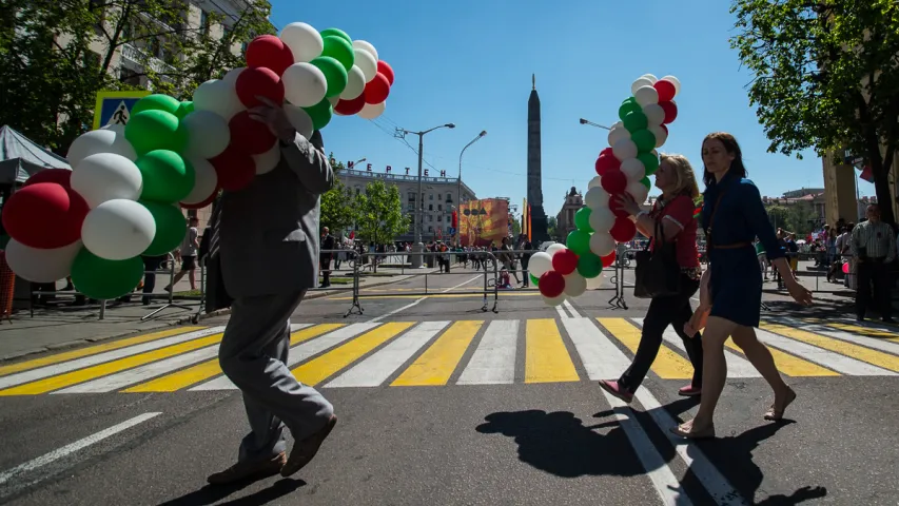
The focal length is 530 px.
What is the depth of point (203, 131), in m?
2.299
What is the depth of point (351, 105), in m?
3.160
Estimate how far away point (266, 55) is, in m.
2.543
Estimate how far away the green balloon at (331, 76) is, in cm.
272.1
